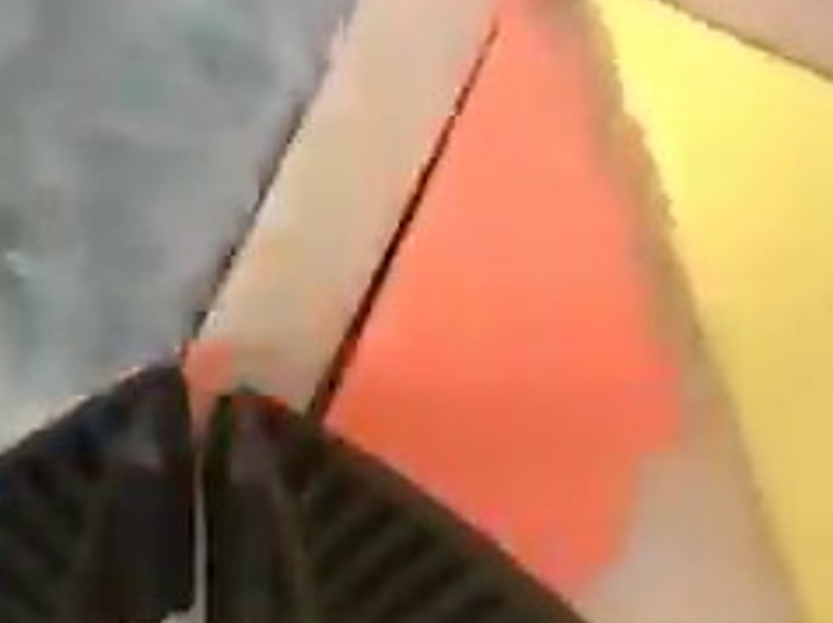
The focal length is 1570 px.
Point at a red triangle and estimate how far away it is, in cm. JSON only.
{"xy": [509, 379], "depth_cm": 12.5}
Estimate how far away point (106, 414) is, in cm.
11.9
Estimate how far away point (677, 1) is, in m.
0.123
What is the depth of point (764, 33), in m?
0.123
